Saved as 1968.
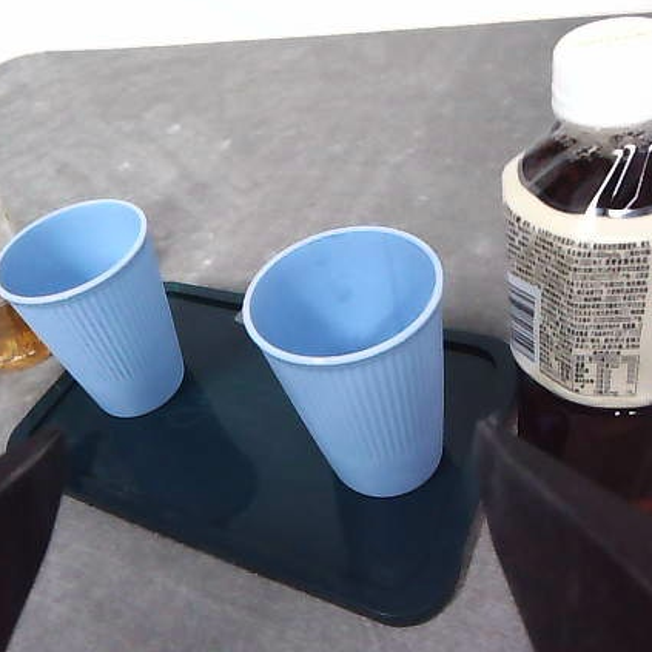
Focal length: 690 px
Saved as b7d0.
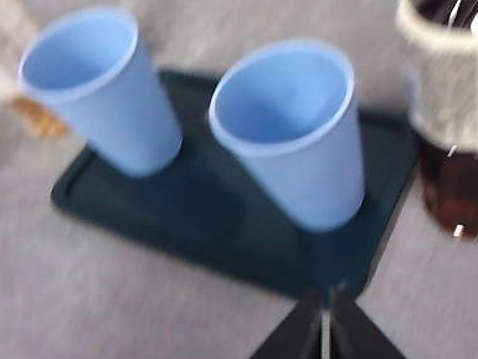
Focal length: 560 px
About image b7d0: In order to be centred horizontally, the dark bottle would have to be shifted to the left.
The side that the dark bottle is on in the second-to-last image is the right.
